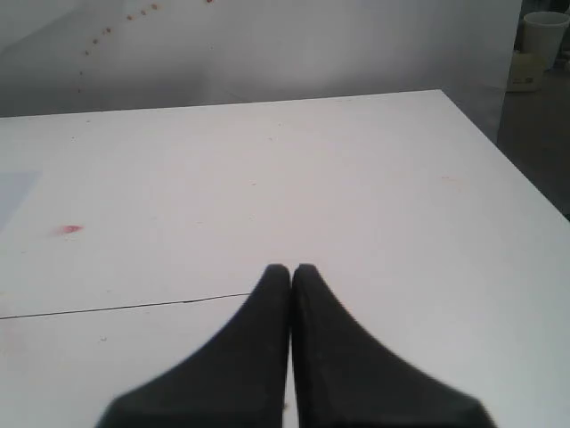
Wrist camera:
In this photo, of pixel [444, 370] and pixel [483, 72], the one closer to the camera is pixel [444, 370].
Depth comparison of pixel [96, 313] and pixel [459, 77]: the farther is pixel [459, 77].
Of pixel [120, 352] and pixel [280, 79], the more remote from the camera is pixel [280, 79].
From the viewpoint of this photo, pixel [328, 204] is 45.5 cm away.
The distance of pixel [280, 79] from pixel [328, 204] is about 35.2 cm.
